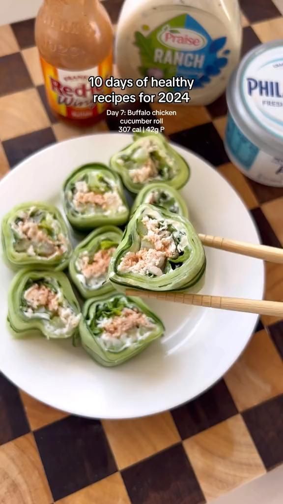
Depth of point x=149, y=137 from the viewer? About 50.8 centimeters.
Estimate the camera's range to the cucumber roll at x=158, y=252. About 41.8 centimeters.
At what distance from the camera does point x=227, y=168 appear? About 56.3 centimeters.
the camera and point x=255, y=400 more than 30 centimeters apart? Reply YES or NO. YES.
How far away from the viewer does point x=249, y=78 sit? I'd say 52.1 centimeters.
